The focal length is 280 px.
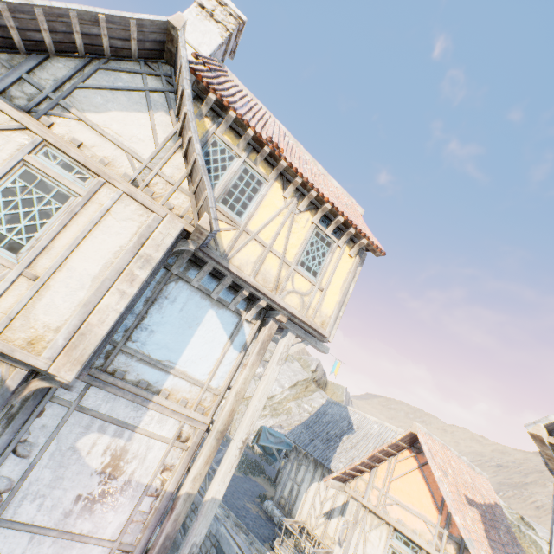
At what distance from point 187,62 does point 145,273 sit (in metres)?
3.83

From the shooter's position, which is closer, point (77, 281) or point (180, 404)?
point (77, 281)

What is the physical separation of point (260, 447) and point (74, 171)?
19309mm

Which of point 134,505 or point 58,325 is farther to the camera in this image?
point 134,505

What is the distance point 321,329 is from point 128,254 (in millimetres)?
4737

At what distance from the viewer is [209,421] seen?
19.9ft

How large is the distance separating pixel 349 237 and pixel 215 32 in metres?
7.49

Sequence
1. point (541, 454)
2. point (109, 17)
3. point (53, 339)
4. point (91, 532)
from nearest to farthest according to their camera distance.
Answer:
point (53, 339) → point (109, 17) → point (91, 532) → point (541, 454)

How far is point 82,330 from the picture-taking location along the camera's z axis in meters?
4.21

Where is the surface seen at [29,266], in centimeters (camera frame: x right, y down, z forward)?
(-361, -16, 404)

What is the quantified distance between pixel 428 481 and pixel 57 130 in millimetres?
13064

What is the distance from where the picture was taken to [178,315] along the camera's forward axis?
6008mm

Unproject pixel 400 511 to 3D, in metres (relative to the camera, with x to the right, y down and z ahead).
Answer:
(3.96, 7.52, 8.89)

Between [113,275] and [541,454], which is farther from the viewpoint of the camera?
[541,454]

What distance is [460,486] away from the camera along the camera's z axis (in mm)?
9367

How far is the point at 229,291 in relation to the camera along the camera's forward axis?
6.65 m

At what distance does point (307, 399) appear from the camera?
123 feet

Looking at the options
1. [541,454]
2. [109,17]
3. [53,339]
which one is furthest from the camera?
[541,454]

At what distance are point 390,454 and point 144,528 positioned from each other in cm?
803

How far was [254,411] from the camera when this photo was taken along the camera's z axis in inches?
255

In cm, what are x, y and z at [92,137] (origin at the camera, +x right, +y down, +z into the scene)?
(-323, -244, 484)

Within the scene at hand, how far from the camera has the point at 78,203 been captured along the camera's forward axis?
14.4ft

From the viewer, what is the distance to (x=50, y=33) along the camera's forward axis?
4.43 meters
